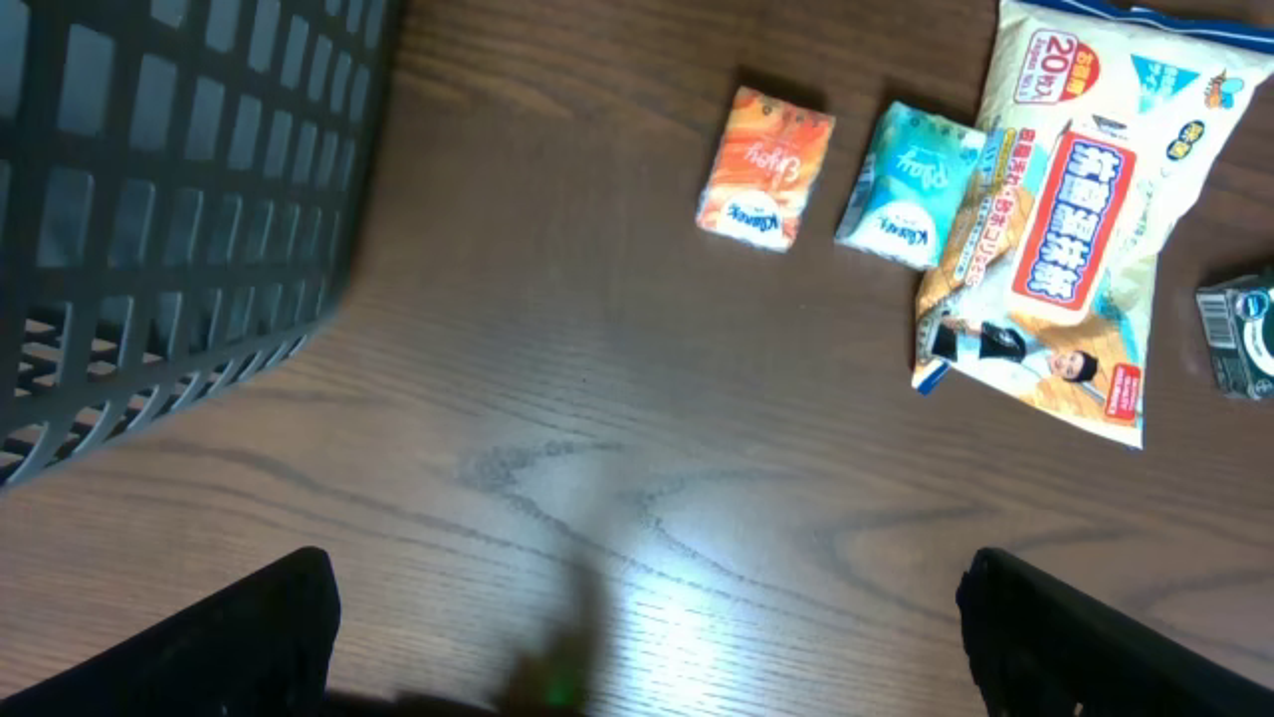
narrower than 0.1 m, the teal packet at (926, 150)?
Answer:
yes
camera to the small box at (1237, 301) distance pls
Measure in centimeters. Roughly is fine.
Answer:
34 cm from the camera.
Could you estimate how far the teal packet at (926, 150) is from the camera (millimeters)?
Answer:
It's about 325 mm away.
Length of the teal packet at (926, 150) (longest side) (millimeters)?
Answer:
It comes to about 74 mm.
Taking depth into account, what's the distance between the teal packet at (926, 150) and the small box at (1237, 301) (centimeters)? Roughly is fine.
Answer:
19 cm
